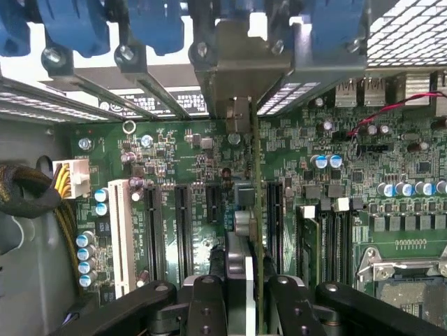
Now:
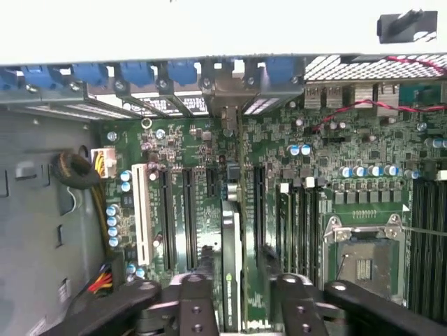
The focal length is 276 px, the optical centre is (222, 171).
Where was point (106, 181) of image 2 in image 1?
[77, 201]
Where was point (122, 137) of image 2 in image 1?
[98, 145]
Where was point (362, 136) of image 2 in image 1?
[408, 143]
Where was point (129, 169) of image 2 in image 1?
[106, 186]
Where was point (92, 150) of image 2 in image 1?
[54, 163]
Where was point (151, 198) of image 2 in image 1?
[135, 223]
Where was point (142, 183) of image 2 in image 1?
[121, 205]
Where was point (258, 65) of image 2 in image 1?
[291, 21]
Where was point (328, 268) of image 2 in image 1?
hidden
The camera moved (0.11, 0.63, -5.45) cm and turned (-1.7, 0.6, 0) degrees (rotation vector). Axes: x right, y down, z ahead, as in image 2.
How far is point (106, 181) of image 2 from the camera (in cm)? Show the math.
Match in image 1: (77, 201)
Lens distortion: small
With the camera's turn undone = (77, 201) rotated by (1.7, -0.6, 0) degrees = (74, 193)
Disparity in x = 74 − 106 = -32 px
Pixels from centre = 74 − 222 = -148 px
Depth = (focal length × move right − pixels from centre × move ahead) ÷ disparity = (276 × 0.11 − (-148) × (-5.45)) ÷ (-32) = (30.36 − 806.6) ÷ (-32) = -776.24 ÷ (-32) = 24.3 cm
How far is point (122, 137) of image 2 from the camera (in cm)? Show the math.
Match in image 1: (98, 145)
Lens distortion: small
With the camera's turn undone = (98, 145) rotated by (1.7, -0.6, 0) degrees = (94, 137)
Disparity in x = 94 − 122 = -28 px
Pixels from centre = 94 − 222 = -128 px
Depth = (focal length × move right − pixels from centre × move ahead) ÷ disparity = (276 × 0.11 − (-128) × (-5.45)) ÷ (-28) = (30.36 − 697.6) ÷ (-28) = -667.24 ÷ (-28) = 23.8 cm
